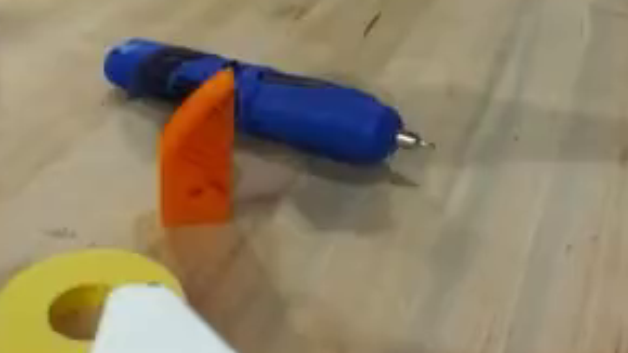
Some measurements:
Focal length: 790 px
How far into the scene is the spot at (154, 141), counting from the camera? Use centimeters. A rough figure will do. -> Its depth is about 51 centimeters.
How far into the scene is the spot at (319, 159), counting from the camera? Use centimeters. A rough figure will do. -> Its depth is about 51 centimeters.
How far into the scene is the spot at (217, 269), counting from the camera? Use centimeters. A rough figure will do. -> Its depth is about 41 centimeters.
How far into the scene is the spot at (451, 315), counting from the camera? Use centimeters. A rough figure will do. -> Its depth is about 40 centimeters.
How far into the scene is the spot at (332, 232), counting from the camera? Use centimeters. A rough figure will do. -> Its depth is about 45 centimeters.
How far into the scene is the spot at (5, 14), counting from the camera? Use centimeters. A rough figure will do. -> Its depth is about 64 centimeters.
